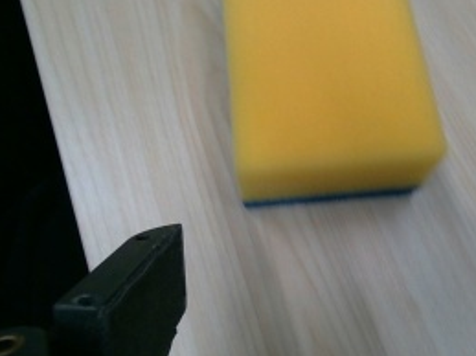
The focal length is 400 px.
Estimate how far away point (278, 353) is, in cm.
14.0
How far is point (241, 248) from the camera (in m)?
0.15
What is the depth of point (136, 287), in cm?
7.0
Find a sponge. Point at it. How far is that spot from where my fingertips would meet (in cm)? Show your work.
Where the fingertips would meet: pixel (328, 239), depth ≈ 11.2 cm
Sponge: pixel (328, 92), depth ≈ 13.4 cm
Forward = object depth - fingertip depth = 13.4 - 11.2 = 2.2 cm
Right of the fingertips ≈ 0.2 cm
Down from the fingertips ≈ -4.8 cm
Straight-line distance = √(forward² + right² + down²) = √(2.2² + 0.2² + (-4.8)²) = 5.3 cm
